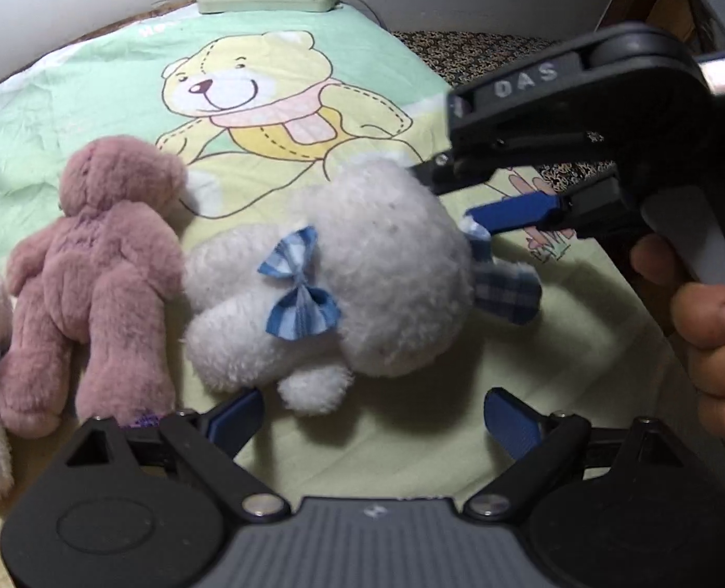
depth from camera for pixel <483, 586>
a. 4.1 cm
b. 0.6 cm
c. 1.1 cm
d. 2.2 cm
a
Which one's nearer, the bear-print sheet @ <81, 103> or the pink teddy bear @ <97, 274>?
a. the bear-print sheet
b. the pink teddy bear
b
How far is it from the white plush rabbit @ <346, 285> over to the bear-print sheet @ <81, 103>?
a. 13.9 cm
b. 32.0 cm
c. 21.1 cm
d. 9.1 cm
b
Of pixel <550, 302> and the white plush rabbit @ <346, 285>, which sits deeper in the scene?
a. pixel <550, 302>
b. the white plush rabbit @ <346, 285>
a
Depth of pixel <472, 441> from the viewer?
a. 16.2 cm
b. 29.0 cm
a
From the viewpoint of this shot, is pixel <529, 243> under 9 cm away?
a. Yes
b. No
b
